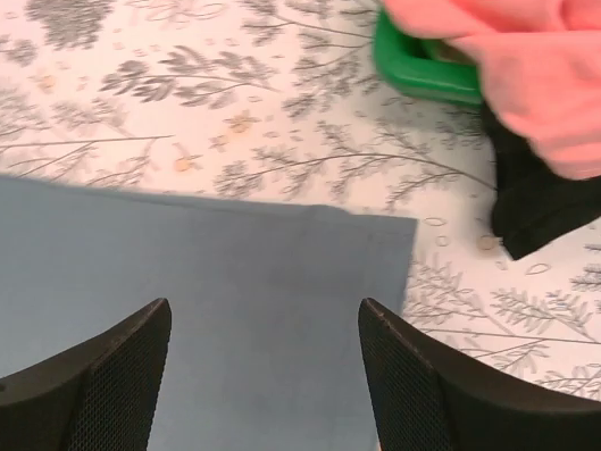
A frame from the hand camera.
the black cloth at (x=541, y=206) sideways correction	11.7 cm right
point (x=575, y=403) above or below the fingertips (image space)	below
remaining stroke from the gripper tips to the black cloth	5.4 cm
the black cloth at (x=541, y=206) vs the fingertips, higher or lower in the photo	higher
